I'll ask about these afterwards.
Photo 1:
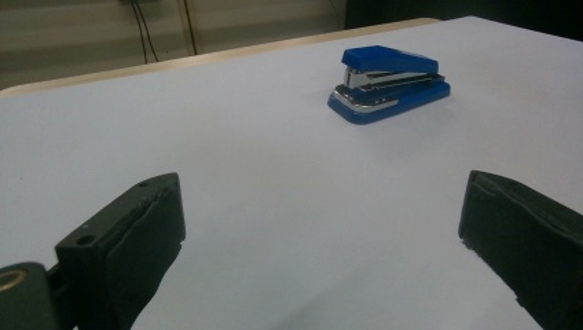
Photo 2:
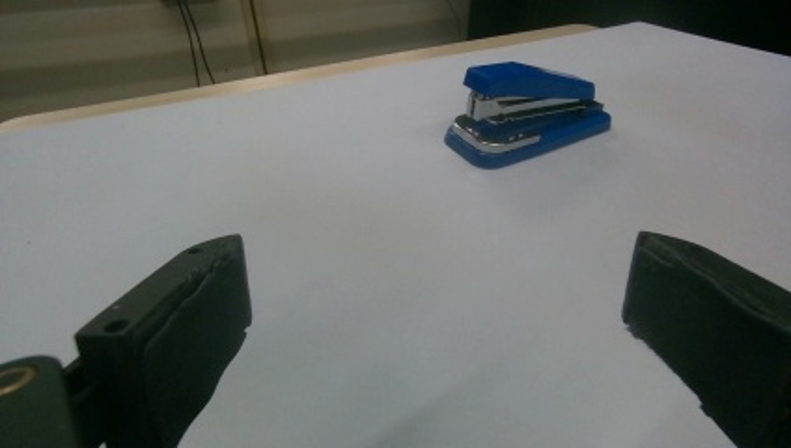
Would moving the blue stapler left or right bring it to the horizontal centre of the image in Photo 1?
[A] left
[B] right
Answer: [A]
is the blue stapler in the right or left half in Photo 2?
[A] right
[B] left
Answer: [A]
